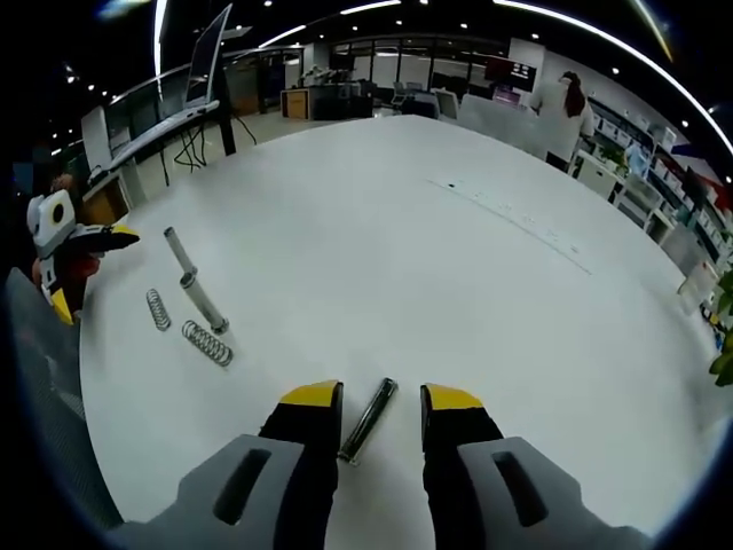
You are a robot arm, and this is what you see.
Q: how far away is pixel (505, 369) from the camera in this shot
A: 0.157 metres
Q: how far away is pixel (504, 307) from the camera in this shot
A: 0.197 metres
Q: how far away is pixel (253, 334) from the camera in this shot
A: 0.166 metres
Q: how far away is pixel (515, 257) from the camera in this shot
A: 0.247 metres
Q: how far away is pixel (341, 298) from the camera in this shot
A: 0.195 metres
